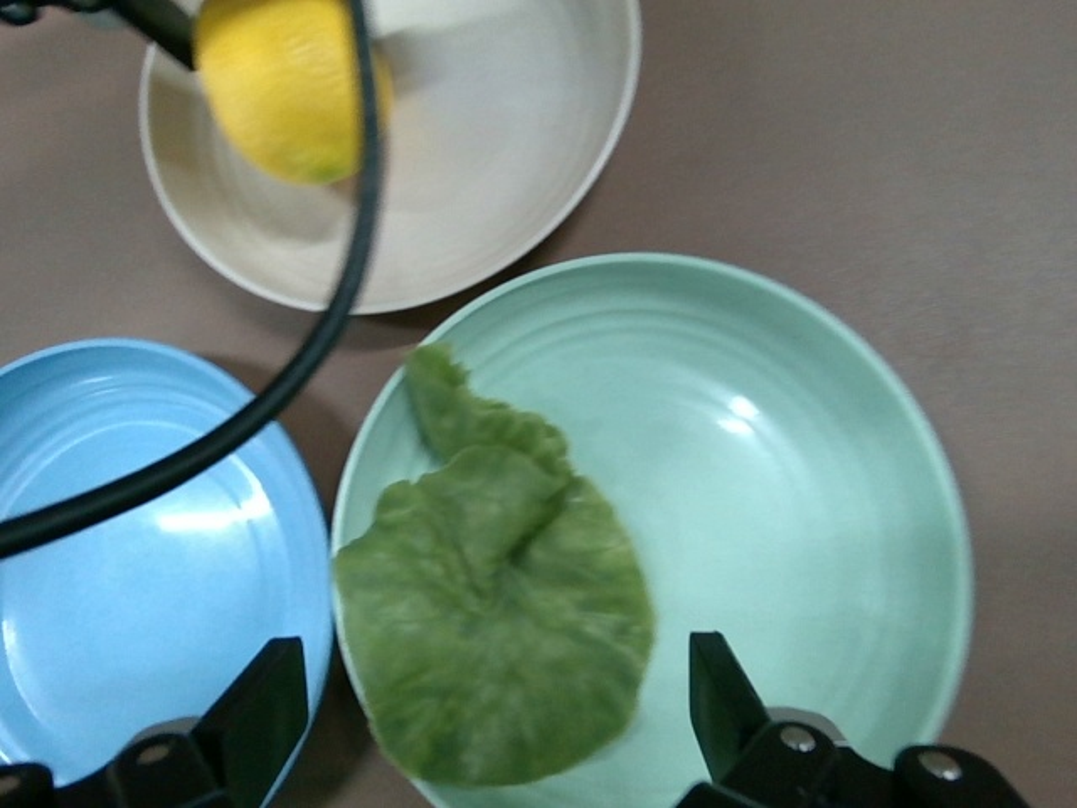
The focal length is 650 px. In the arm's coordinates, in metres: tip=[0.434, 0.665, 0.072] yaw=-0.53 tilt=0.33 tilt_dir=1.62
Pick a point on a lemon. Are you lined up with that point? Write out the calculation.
Lemon: pixel (275, 59)
Going straight down, the gripper lands at: (527, 621)
Error right in the picture ≈ -0.070 m
Error up in the picture ≈ 0.171 m
Picture right, in the arm's axes = (cos(yaw), sin(yaw)) = (cos(-0.53), sin(-0.53)) = (0.863, -0.506)
Picture up, in the arm's axes = (-sin(yaw), cos(yaw)) = (0.506, 0.863)
Move = error right · picture right + error up · picture up = -0.070 · (0.863, -0.506) + 0.171 · (0.506, 0.863) = (0.026, 0.183) m
Target = tip + move = (0.434, 0.665) + (0.026, 0.183) = (0.460, 0.848) m
Distance to move = √(0.026² + 0.183²) = 0.185 m
Lined up (within 0.02 m)? 0.185 ≥ 0.02, so no
